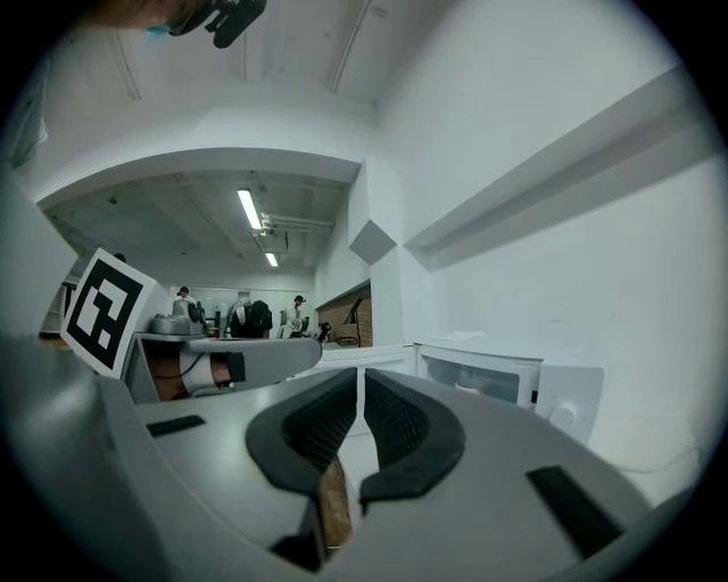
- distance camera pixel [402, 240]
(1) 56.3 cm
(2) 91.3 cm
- 2
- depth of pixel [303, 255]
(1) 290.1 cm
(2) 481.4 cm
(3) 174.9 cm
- 2
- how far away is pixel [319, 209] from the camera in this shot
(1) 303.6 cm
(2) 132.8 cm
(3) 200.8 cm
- 1
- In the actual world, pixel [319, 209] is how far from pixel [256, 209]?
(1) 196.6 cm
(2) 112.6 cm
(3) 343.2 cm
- 2
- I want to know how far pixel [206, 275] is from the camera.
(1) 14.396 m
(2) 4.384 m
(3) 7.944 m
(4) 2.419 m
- 2
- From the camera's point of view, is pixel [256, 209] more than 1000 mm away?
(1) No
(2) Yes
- 2
